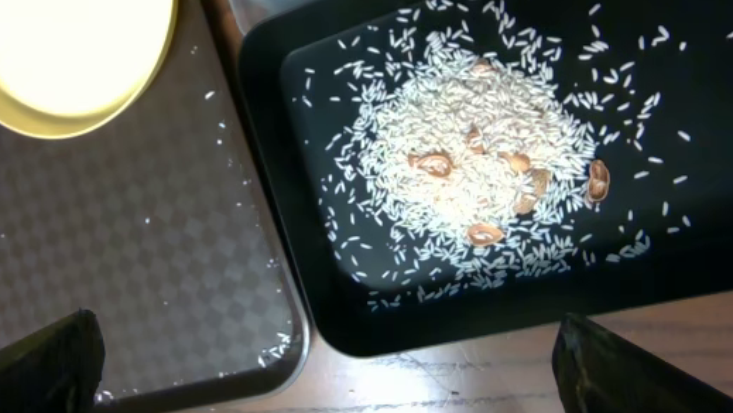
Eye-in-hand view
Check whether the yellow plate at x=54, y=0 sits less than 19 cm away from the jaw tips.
No.
